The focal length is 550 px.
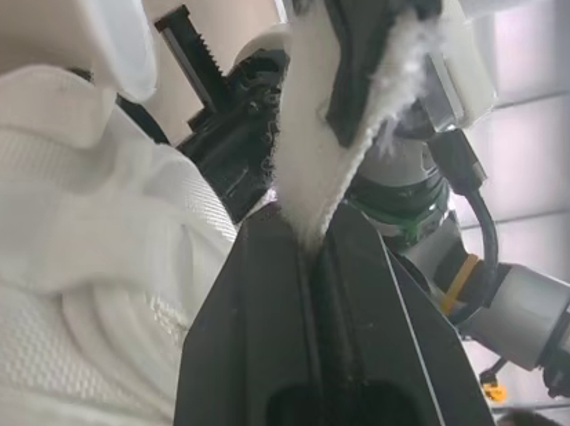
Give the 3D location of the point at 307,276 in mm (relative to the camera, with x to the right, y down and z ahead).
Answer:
(3, 8, 70)

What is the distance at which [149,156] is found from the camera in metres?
0.14

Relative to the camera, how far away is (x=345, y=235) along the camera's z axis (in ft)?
0.24

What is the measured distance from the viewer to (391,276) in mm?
68

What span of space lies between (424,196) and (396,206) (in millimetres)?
17

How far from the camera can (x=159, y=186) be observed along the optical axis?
13.7 cm

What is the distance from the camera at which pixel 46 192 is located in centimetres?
12.0

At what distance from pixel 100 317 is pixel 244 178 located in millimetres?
112

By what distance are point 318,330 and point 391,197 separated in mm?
265

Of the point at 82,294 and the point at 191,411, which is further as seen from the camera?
the point at 82,294

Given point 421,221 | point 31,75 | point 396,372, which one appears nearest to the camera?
point 396,372

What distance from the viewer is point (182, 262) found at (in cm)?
12.0

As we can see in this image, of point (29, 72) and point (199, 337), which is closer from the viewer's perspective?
point (199, 337)

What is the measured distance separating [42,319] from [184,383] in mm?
51

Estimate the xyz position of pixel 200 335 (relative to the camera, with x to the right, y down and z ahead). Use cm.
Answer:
(-1.0, 1.5, 6.6)

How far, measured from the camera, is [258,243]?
0.07m

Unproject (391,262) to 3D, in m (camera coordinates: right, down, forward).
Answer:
(0.014, 0.006, 0.073)

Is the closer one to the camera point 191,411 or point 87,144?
point 191,411

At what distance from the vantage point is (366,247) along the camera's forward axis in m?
0.07

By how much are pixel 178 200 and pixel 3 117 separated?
0.152 ft

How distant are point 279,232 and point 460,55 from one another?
118mm

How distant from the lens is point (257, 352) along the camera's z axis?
0.06 meters

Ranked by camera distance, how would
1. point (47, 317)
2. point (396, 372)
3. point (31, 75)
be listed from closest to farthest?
point (396, 372) → point (47, 317) → point (31, 75)
